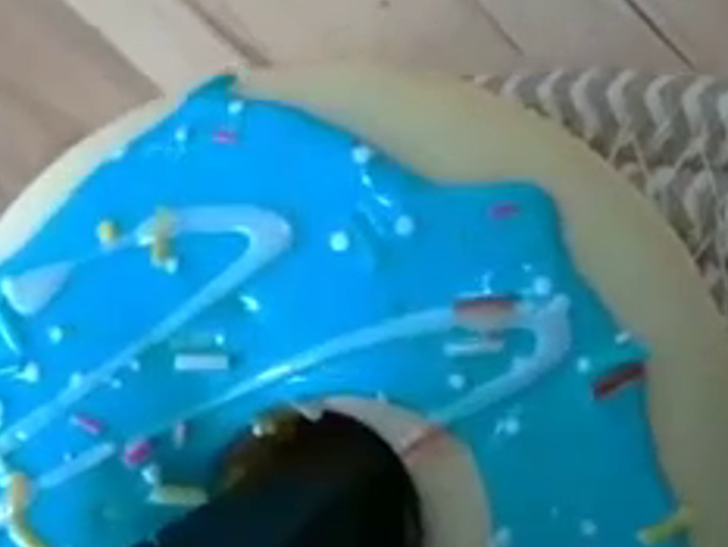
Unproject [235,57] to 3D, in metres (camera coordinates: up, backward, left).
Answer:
(0.026, -0.130, 0.014)

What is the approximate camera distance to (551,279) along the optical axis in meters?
0.08

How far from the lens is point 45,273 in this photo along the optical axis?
0.10 m

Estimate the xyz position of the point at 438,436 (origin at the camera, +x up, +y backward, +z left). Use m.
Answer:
(-0.013, -0.083, -0.006)

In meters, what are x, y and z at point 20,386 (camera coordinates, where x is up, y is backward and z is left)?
(-0.010, -0.098, 0.029)

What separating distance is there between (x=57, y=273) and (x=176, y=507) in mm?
23

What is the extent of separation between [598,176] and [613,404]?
0.068 feet

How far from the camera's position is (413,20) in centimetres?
12.0

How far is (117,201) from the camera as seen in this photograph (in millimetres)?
94

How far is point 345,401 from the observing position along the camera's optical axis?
0.277 ft

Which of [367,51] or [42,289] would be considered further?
[367,51]

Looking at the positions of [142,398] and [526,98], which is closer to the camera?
[142,398]

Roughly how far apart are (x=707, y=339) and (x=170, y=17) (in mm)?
80

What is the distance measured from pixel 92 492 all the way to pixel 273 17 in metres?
0.06

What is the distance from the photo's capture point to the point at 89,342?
0.09 metres

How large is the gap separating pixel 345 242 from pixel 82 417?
1.13 inches

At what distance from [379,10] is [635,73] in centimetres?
3.2

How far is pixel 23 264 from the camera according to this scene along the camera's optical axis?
9.8cm

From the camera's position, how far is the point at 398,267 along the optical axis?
0.08 meters

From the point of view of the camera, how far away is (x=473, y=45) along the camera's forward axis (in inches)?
4.64
